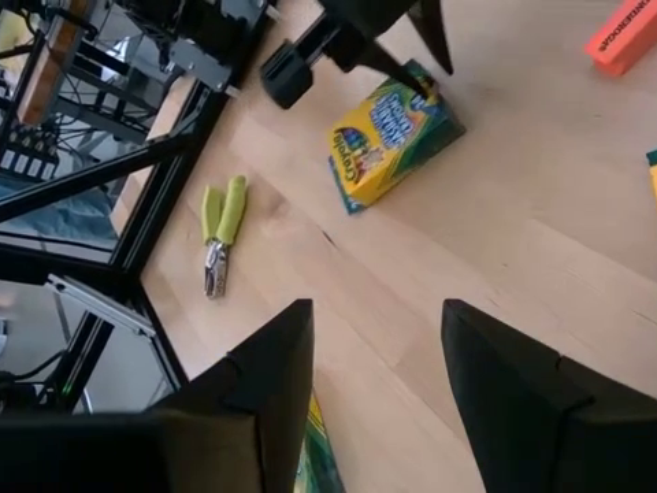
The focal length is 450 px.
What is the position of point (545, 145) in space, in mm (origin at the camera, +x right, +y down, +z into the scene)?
(141, -65, 283)

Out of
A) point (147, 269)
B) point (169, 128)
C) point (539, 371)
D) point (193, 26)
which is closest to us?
point (539, 371)

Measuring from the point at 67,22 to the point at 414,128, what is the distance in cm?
163.4

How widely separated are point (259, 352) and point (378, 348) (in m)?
0.272

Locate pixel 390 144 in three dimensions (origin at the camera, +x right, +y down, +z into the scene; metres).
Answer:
(0.048, -0.078, 0.339)

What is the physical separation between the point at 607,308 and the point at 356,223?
0.653 ft

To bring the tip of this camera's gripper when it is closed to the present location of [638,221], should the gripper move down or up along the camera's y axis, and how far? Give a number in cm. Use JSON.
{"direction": "up", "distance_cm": 3.2}

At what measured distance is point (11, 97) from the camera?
1674 mm

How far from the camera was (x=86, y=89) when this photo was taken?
2591 millimetres

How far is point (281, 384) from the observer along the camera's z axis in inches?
2.70

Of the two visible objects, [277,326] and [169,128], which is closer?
[277,326]

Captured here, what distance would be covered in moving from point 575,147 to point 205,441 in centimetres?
29.2

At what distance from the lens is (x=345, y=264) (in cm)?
37.8

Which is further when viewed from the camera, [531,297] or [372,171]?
[372,171]

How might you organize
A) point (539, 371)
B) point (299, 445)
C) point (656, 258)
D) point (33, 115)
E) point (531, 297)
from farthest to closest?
1. point (33, 115)
2. point (531, 297)
3. point (656, 258)
4. point (299, 445)
5. point (539, 371)

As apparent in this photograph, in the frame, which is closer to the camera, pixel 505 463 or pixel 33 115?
pixel 505 463

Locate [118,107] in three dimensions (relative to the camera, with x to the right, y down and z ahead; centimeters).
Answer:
(-127.7, -84.5, 272.1)

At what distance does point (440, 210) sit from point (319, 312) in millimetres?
137

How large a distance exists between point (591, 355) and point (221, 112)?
0.510 m

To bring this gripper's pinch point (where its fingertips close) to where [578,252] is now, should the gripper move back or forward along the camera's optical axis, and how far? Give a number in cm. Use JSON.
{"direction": "forward", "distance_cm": 14.6}

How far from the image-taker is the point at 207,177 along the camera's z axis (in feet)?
1.882

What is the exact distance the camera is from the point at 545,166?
28.0 centimetres

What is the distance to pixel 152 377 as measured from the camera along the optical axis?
55.2 centimetres

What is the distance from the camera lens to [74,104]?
5.507 ft

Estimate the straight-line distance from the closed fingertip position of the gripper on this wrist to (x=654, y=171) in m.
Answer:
0.190

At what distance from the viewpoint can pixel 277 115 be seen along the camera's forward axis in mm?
499

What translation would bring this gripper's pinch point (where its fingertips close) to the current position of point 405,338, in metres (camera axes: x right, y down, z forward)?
(0.043, 0.049, 0.213)
